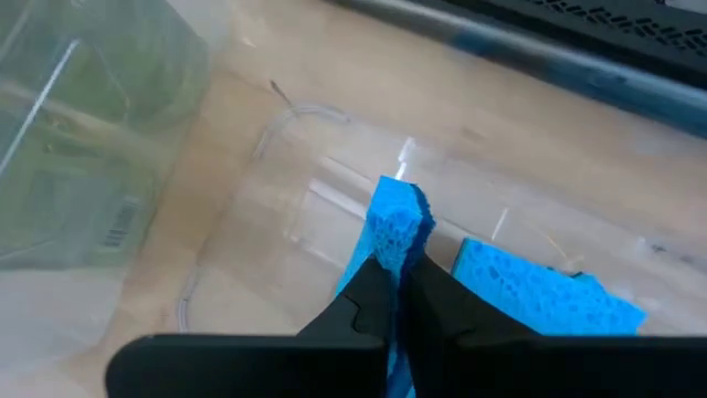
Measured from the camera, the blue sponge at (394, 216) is 10 centimetres away.
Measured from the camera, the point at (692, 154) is 15 centimetres away.
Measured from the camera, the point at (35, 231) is 13 centimetres away.
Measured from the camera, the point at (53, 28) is 12 centimetres away.
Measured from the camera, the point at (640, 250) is 15 centimetres away.
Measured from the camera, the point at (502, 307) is 12 centimetres away.
